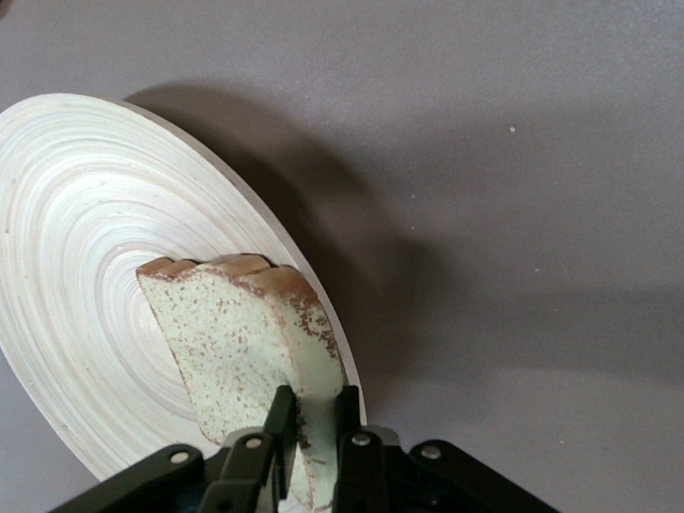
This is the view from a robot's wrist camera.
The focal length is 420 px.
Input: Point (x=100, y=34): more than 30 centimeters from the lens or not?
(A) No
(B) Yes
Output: A
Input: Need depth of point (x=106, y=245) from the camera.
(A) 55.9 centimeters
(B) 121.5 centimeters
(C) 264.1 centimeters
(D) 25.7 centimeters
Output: D
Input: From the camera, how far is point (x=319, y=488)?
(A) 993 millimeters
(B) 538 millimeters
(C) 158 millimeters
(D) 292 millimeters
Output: C
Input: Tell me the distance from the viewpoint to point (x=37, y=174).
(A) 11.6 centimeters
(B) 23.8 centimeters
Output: B
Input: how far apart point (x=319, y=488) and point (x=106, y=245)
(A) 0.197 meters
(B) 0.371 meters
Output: A
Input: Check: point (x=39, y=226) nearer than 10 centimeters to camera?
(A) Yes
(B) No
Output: B
